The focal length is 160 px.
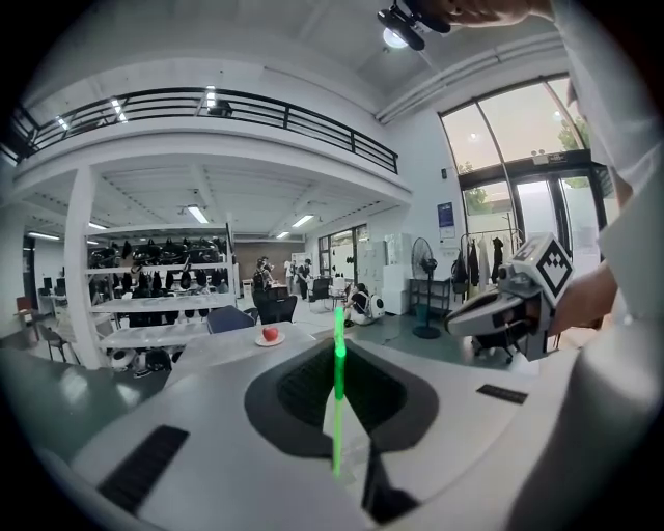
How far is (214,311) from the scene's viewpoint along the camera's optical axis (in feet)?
3.124

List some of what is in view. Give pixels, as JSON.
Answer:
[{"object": "star stick", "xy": [337, 387]}]

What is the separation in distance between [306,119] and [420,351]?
377.3cm

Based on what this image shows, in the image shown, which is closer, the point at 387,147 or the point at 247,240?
the point at 387,147

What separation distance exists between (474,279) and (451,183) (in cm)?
183.1

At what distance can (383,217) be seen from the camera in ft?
12.377

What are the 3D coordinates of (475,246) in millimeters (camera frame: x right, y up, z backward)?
(2280, 298, -2013)

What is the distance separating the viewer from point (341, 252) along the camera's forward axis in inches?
206.51

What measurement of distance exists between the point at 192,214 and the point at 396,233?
4.453 meters

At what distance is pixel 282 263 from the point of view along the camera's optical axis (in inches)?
218.53

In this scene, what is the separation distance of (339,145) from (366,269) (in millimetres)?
2713

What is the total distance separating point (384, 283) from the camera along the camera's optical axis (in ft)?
10.849

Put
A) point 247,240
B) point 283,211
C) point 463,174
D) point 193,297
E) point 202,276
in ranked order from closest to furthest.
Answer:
point 193,297 < point 202,276 < point 463,174 < point 283,211 < point 247,240

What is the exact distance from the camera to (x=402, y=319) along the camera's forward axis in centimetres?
273.5

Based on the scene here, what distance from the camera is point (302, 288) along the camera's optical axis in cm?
514.9

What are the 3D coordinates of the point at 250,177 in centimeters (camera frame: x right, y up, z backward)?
(-143.3, 149.3, -229.7)

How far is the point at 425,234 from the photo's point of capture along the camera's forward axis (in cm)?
290.0

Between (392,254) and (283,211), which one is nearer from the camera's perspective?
(392,254)
